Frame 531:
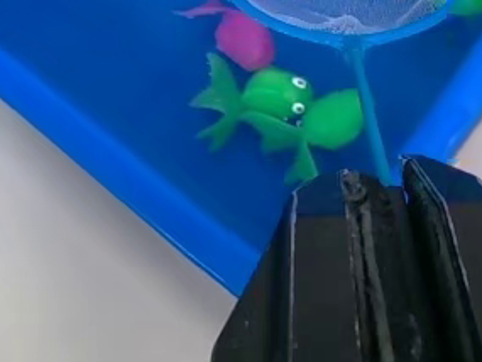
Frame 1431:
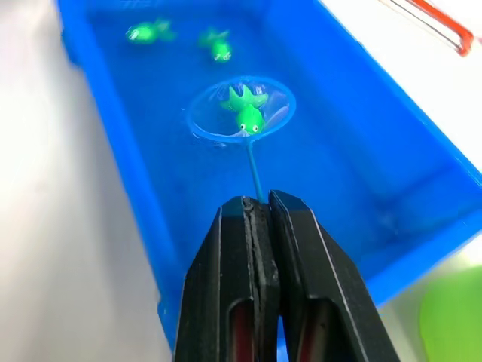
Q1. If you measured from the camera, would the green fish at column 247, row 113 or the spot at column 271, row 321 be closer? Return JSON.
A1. {"result": "spot at column 271, row 321"}

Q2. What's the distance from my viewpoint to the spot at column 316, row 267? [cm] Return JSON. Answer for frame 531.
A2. {"result_cm": 6.5}

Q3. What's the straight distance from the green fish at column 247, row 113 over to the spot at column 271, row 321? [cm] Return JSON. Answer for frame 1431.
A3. {"result_cm": 15.1}

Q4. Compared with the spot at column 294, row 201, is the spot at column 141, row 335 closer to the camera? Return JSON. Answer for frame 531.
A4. {"result": false}

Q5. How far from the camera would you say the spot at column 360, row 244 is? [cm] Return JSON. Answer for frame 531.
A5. {"result_cm": 7.0}

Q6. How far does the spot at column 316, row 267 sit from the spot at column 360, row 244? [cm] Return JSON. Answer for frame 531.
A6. {"result_cm": 0.7}

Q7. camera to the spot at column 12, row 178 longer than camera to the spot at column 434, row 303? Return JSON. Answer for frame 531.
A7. {"result": true}

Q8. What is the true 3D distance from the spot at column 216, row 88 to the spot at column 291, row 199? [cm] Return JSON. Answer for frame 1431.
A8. {"result_cm": 15.9}

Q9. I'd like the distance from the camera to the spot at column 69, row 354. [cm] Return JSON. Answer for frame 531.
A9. {"result_cm": 24.3}

